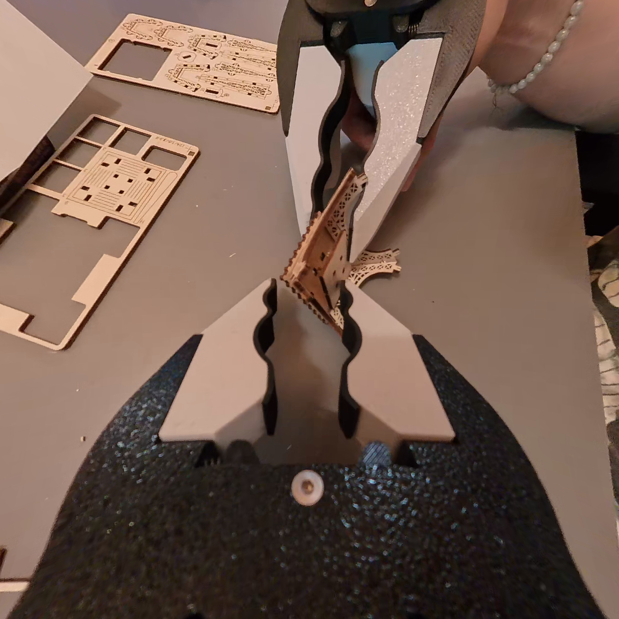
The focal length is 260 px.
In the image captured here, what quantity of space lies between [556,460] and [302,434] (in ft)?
0.47

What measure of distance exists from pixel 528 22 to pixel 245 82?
21.7cm

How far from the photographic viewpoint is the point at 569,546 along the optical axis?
5.15 inches

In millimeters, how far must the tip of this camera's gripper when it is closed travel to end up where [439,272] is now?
95

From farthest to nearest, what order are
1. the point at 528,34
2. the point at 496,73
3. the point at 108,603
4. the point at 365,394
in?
1. the point at 496,73
2. the point at 528,34
3. the point at 365,394
4. the point at 108,603

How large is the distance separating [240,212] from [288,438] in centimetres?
15.1

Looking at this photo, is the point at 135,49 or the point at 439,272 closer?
the point at 439,272

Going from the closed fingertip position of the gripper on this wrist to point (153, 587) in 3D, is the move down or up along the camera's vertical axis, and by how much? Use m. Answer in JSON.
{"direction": "down", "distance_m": 0.056}

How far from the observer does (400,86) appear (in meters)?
0.12

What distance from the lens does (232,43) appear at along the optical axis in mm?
244

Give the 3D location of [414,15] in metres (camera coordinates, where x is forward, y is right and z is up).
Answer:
(0.117, 0.047, 0.132)

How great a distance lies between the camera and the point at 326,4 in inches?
4.80

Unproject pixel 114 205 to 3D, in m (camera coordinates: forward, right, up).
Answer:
(0.176, -0.132, 0.070)

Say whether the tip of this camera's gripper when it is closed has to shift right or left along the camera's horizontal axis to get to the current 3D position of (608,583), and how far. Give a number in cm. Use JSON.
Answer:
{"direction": "right", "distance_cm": 14.6}

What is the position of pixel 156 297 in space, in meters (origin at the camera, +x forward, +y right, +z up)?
(0.160, -0.094, 0.007)

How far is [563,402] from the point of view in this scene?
0.510 ft

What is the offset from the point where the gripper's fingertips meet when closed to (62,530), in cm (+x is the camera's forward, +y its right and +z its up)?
(-10.5, -4.5, -5.5)

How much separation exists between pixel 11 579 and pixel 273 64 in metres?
0.38

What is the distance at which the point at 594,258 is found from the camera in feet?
0.73

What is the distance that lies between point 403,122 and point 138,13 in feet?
1.05

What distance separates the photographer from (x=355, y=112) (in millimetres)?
172

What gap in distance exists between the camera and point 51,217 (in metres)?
0.17

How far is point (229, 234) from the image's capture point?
17.9 cm

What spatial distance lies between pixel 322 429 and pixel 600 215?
39.6 centimetres

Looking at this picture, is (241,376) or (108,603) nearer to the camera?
(108,603)

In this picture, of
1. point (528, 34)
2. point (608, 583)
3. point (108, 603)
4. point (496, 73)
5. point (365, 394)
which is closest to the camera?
point (108, 603)

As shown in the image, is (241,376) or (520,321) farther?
(520,321)
